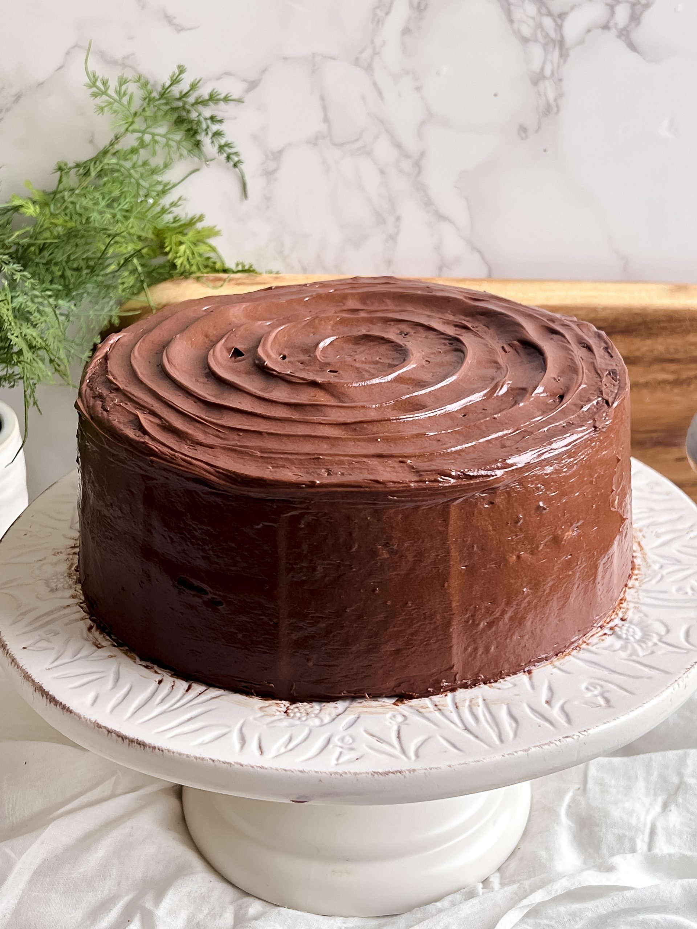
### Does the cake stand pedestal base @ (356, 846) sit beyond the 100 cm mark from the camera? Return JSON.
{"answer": false}

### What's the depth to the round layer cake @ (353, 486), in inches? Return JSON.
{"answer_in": 21.4}

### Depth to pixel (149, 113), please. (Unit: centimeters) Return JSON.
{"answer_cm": 81.0}

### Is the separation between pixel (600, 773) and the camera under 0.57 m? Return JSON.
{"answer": false}

